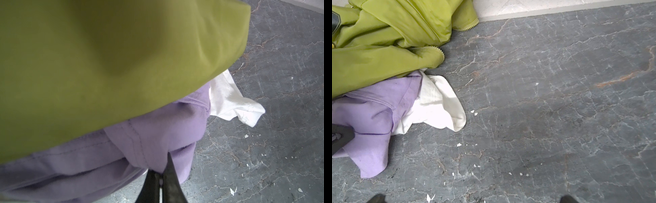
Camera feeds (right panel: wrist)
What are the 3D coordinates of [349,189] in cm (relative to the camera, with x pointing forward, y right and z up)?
(23.9, -21.8, -12.4)

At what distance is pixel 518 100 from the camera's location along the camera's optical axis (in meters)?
0.28

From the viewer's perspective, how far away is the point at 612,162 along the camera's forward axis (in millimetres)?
224

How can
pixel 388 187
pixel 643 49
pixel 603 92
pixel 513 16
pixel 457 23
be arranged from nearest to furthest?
pixel 388 187
pixel 603 92
pixel 643 49
pixel 457 23
pixel 513 16

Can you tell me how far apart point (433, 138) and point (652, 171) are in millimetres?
274

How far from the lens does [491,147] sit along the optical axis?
0.25 m

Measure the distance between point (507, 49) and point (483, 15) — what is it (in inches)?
5.49

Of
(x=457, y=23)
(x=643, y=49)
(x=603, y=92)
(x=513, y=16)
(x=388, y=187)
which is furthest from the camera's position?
(x=513, y=16)

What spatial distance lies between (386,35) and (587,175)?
1.080 ft

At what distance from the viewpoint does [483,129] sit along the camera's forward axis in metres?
0.26

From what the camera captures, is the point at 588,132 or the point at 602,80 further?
the point at 602,80

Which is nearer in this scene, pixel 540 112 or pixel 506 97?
pixel 540 112

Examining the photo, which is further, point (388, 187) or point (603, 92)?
point (603, 92)

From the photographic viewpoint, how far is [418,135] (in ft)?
0.89

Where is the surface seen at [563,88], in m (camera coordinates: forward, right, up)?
(0.281, 0.102, 0.019)

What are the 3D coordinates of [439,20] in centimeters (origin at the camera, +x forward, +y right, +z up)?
(29.7, -9.8, 13.2)

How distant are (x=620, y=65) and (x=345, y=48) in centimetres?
40.3

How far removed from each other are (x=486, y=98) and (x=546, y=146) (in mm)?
114

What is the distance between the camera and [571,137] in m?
0.24

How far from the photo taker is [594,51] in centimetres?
30.7

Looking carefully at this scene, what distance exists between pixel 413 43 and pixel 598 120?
29.7 centimetres

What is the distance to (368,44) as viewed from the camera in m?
0.24

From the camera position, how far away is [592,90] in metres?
0.27
